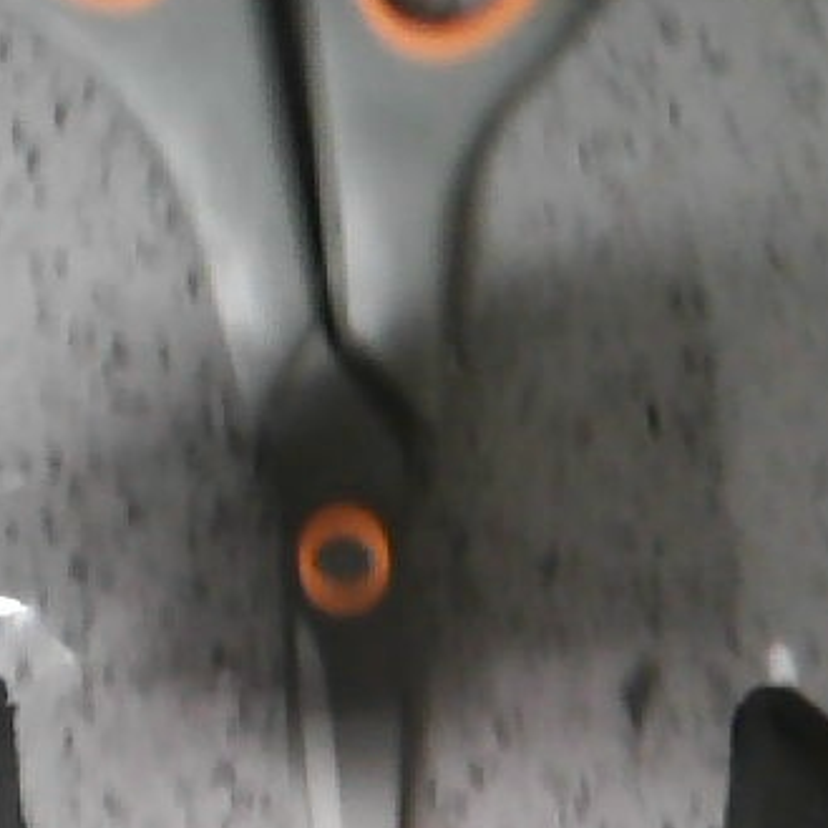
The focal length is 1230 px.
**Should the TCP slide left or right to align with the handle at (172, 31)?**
left

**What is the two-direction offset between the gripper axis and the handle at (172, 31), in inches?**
left by 0.9 / up by 2.6

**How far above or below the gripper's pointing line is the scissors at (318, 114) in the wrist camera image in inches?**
up by 2.2

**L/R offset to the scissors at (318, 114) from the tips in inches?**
left by 0.3

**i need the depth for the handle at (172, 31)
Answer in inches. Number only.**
5.1

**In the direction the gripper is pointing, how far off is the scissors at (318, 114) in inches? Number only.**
1.5

